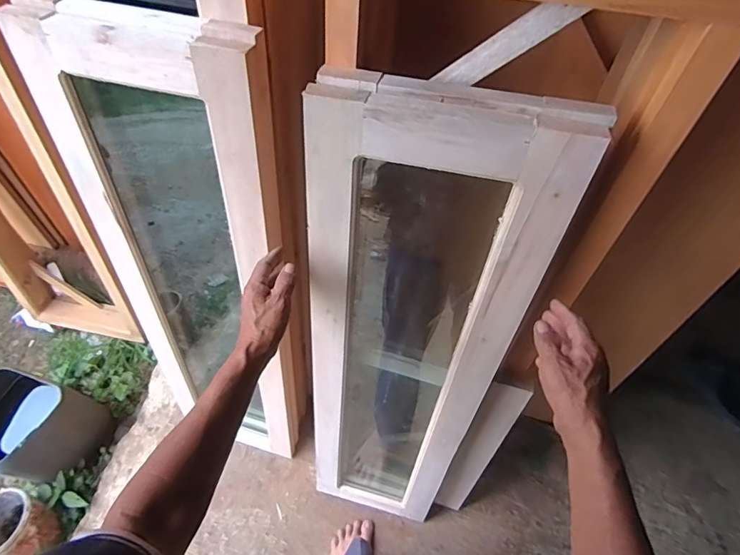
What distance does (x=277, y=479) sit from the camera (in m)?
1.355

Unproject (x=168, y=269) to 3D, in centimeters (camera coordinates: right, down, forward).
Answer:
(-106.6, -4.2, 231.9)

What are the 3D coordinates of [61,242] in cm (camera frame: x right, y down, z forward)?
(-125.5, -14.0, 176.3)

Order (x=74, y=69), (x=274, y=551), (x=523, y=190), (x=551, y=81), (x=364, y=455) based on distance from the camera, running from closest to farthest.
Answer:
(x=523, y=190), (x=74, y=69), (x=551, y=81), (x=274, y=551), (x=364, y=455)

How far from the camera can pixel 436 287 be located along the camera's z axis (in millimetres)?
1074

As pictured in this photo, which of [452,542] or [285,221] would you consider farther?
[452,542]

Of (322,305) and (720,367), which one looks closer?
(322,305)

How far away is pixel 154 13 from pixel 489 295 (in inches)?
22.28

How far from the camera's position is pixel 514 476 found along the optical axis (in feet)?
4.506

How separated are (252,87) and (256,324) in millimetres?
290

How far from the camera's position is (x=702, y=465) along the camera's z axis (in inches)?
55.57

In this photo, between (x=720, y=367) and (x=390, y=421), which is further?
(x=720, y=367)

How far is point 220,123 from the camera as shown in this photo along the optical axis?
1.914ft

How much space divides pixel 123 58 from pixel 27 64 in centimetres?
16.5

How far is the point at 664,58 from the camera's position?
0.477 metres

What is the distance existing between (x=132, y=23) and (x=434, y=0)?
39.3 centimetres

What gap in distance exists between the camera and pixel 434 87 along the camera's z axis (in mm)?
501

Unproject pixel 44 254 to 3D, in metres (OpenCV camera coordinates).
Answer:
(-1.313, -0.093, 1.743)

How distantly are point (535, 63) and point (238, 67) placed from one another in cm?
44.1

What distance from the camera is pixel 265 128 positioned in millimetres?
605

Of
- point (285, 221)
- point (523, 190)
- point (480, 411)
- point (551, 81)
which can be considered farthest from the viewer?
point (480, 411)

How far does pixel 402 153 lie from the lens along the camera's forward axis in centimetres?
51.6

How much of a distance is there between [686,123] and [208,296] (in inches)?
78.78
